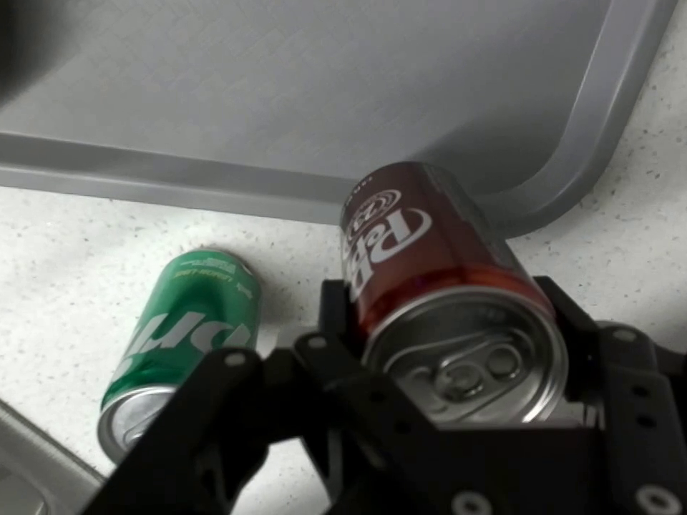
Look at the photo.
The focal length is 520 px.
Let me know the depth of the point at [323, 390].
10.2 centimetres
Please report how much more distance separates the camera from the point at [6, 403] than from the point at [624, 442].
24.2 centimetres
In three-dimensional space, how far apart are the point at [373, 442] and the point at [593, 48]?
23.1 centimetres
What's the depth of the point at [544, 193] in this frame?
26.7 centimetres
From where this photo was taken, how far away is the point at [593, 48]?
24.1 centimetres
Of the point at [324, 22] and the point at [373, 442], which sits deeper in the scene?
The point at [324, 22]
